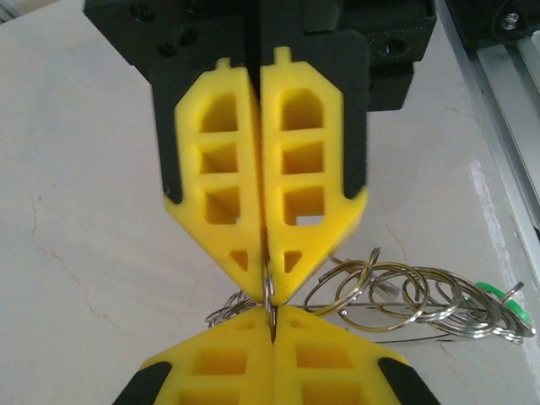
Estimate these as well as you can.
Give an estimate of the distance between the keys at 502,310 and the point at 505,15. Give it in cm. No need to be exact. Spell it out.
Twenty-five centimetres
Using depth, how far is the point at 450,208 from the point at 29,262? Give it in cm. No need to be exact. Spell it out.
Forty-three centimetres
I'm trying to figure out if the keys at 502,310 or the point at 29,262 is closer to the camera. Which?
The keys at 502,310
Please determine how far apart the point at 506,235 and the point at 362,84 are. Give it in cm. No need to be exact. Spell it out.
Twenty-two centimetres
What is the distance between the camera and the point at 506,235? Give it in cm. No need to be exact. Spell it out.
Twenty-three centimetres
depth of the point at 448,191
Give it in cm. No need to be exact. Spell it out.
Twenty-six centimetres
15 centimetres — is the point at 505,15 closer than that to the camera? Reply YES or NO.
NO
